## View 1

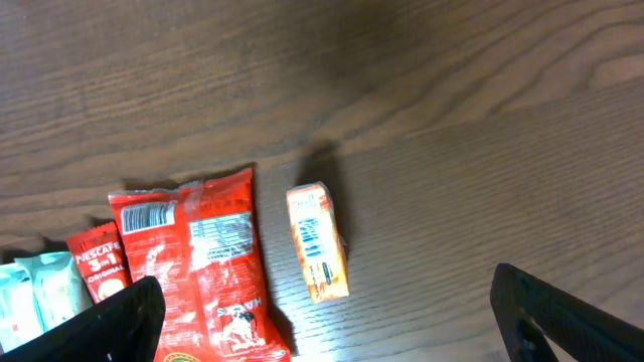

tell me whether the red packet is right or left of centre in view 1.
left

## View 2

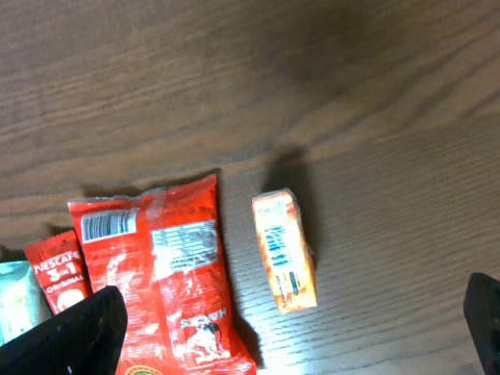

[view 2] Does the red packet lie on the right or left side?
left

